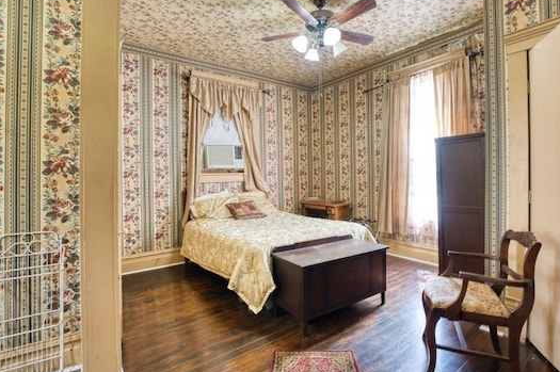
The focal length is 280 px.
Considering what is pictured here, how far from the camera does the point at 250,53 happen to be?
3957 mm

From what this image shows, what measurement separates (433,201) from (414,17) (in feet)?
7.27

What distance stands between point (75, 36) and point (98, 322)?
1670 millimetres

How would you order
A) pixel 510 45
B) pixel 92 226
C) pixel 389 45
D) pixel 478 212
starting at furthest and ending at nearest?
pixel 389 45
pixel 478 212
pixel 510 45
pixel 92 226

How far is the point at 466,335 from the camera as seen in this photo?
2029 mm

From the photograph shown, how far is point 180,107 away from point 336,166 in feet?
8.84

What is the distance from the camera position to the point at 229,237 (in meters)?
2.89

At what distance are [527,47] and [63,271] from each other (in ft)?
10.8

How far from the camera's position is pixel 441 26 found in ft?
10.4

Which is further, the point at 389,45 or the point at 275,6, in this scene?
the point at 389,45

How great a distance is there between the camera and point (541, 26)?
1.73 m

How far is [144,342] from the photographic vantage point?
2157 millimetres

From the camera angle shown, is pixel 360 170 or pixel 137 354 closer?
pixel 137 354

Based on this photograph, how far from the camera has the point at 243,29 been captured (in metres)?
3.28

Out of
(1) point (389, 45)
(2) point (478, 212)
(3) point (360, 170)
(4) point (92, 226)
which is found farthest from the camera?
(3) point (360, 170)

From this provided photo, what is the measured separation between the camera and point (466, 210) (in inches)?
101

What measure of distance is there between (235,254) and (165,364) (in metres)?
0.99

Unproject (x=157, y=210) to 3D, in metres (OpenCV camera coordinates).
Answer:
(-1.64, 0.32, 3.96)

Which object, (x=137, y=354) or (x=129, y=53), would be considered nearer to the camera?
(x=137, y=354)

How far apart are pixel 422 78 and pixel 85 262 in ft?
13.3

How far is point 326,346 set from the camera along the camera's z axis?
1988 mm

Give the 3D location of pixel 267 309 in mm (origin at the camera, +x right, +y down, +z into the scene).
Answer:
(-104, 1105, 2604)

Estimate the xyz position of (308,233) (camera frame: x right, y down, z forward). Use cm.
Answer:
(30, 47, 285)
